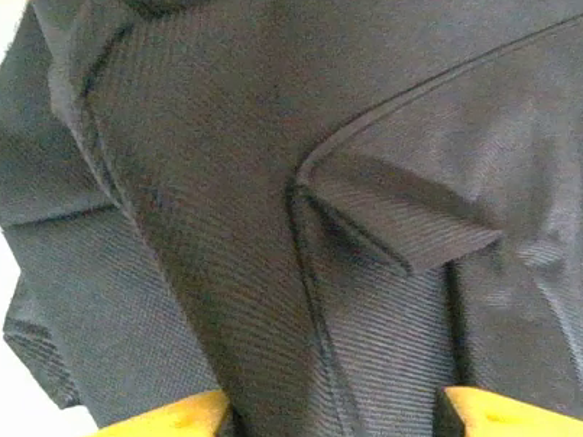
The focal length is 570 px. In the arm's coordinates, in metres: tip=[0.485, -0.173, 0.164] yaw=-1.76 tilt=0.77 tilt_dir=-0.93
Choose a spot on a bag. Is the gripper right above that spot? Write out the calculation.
Bag: at (336, 167)
Where the gripper would land: (325, 407)
Offset right in the image ≈ 0.014 m
Offset up in the image ≈ 0.045 m
Image right, in the arm's axes = (cos(yaw), sin(yaw)) = (cos(-1.76), sin(-1.76)) = (-0.188, -0.982)
Image up, in the arm's axes = (-sin(yaw), cos(yaw)) = (0.982, -0.188)
Move = offset right × image right + offset up × image up = 0.014 × (-0.188, -0.982) + 0.045 × (0.982, -0.188) = (0.042, -0.022) m
Goal = tip + move = (0.485, -0.173) + (0.042, -0.022) = (0.527, -0.195) m
Length of the move = √(0.042² + (-0.022)²) = 0.047 m
Lined up (within 0.02 m)? 0.047 ≥ 0.02, so no
